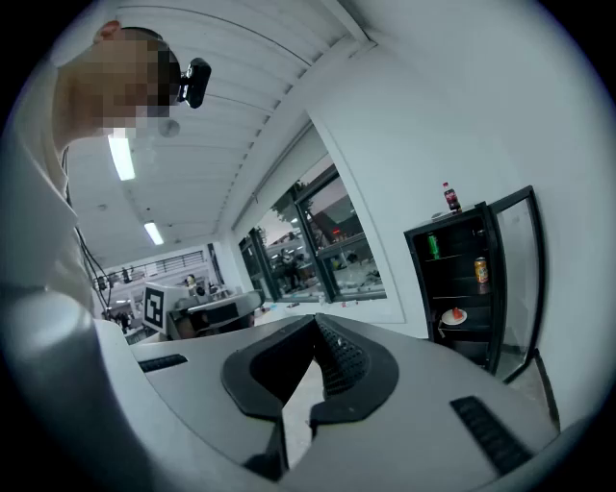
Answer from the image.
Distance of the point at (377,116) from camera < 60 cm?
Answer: no
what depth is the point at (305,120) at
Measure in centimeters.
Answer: The z-distance from the camera to the point at (305,120) is 139.8 cm.
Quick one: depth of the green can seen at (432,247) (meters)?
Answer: In camera coordinates, the green can seen at (432,247) has a depth of 0.640 m.
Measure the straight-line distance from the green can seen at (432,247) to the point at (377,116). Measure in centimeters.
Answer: The Euclidean distance from the green can seen at (432,247) to the point at (377,116) measures 102.2 cm.
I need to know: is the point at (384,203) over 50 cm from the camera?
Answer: yes
